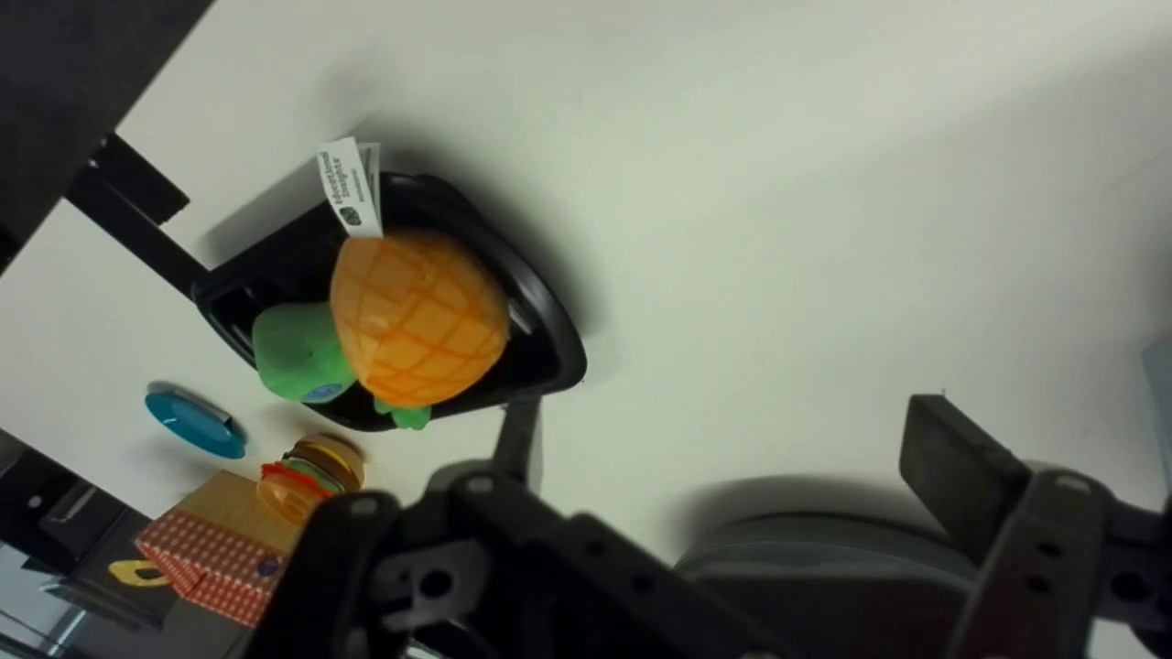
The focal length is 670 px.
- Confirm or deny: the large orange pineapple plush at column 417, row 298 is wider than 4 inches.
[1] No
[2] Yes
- 1
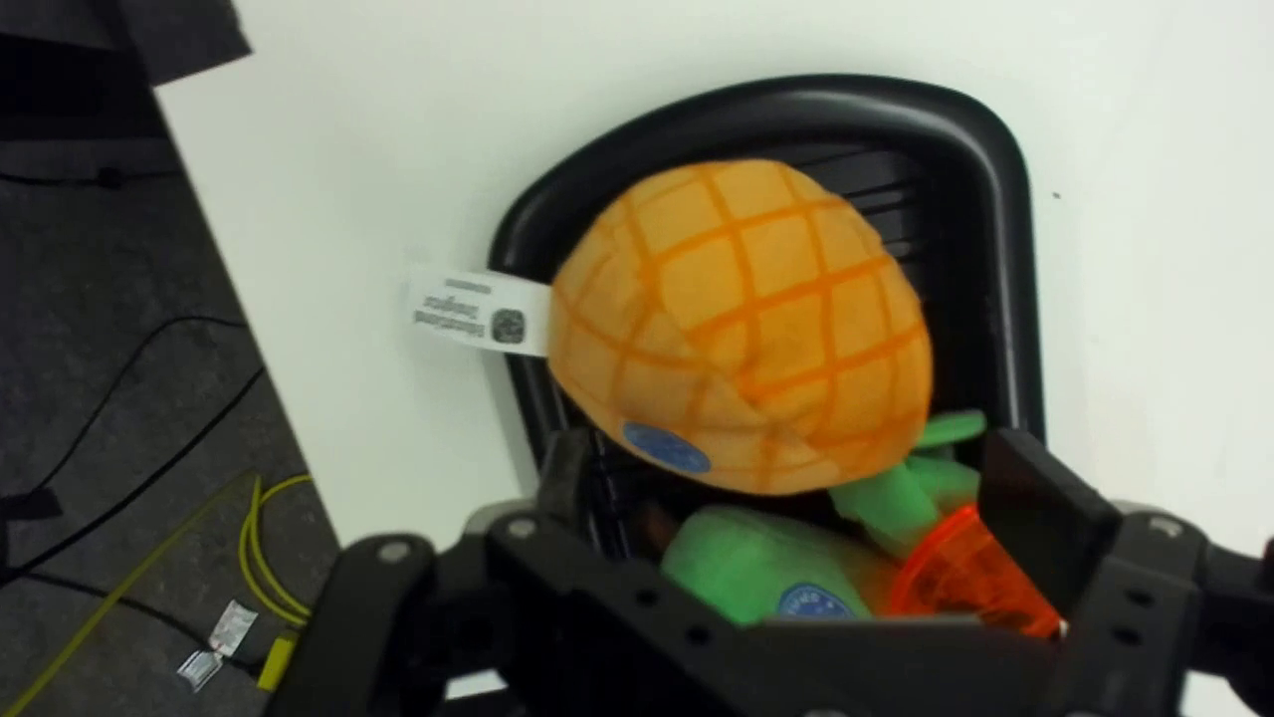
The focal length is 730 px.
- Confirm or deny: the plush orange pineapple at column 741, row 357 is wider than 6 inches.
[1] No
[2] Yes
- 1
